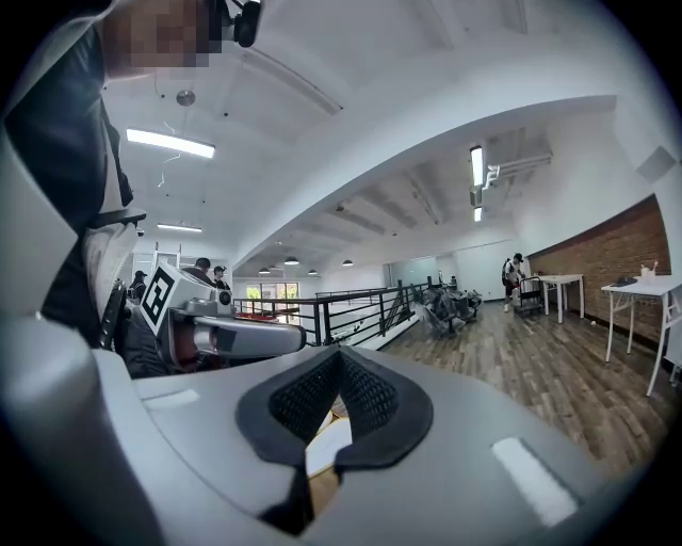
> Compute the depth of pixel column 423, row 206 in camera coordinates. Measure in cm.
I'd estimate 445.7 cm.
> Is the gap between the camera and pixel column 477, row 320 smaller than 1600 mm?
nope
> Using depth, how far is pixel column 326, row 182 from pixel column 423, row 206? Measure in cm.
388.6 cm or so.
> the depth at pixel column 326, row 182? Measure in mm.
The camera is 1787 mm from pixel column 326, row 182.
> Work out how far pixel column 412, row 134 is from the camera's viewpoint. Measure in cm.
It's about 106.2 cm away.
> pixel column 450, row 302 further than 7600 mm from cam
nope
